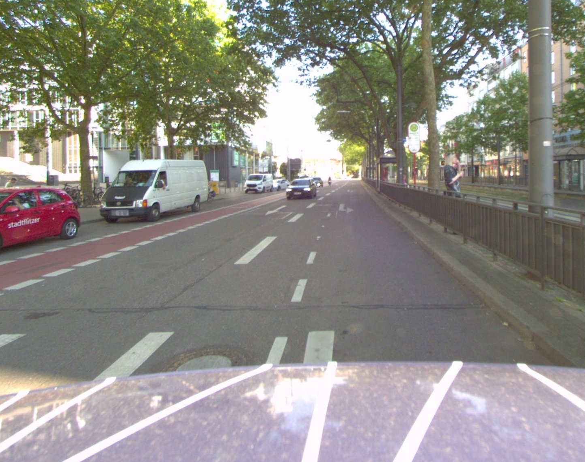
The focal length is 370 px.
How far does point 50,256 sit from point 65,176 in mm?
59398

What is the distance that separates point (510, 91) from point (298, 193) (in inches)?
1017

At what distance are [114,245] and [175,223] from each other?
446 cm

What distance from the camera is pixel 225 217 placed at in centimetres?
1646

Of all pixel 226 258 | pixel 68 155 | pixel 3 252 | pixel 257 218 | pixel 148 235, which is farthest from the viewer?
pixel 68 155

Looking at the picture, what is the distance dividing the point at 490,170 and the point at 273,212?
6878cm

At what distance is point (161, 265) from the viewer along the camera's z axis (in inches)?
309

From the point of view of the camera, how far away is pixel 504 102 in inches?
1306

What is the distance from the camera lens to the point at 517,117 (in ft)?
102

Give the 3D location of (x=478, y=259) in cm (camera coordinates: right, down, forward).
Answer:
(328, 49, 628)

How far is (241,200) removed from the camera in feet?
92.1

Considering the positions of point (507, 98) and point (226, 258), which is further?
point (507, 98)

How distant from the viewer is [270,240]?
33.3 ft

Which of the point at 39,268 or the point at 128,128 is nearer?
the point at 39,268

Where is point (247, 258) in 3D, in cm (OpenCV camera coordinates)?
(-88, 54, 798)

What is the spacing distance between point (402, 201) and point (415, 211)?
118 inches

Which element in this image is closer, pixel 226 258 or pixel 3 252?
pixel 226 258

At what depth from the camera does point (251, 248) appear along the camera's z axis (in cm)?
915

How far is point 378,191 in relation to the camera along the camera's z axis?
93.3 ft

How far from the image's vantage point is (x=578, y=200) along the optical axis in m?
19.9

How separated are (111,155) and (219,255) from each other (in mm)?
69646

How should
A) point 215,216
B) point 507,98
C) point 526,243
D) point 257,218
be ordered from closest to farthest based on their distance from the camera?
point 526,243 < point 257,218 < point 215,216 < point 507,98

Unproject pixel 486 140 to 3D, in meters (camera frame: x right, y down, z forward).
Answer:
(25.28, -11.54, 44.18)
